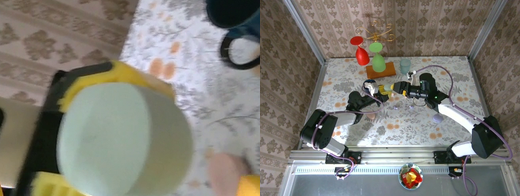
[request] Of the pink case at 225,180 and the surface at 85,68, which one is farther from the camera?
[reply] It's the pink case at 225,180.
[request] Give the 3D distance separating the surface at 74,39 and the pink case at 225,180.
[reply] Best guess: 18.8 inches.
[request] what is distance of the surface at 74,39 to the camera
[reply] I'd say 27.4 inches.
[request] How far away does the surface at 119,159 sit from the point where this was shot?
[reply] The depth is 3.8 inches.
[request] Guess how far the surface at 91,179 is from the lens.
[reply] Around 4.1 inches.
